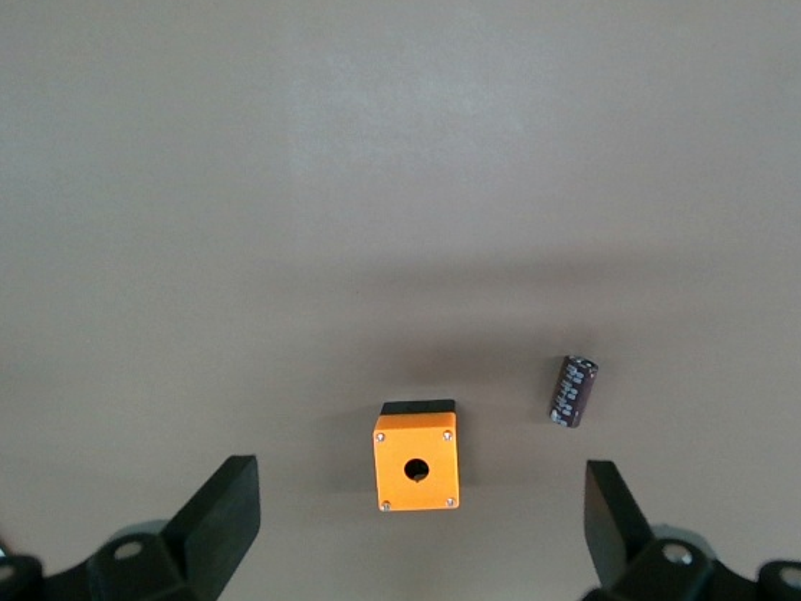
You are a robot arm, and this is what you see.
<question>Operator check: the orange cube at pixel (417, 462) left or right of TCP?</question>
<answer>left</answer>
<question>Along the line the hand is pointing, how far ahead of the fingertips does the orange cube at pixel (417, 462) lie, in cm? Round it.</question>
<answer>34</answer>
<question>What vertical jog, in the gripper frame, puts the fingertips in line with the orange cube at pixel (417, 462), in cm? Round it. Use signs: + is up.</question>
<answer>-16</answer>
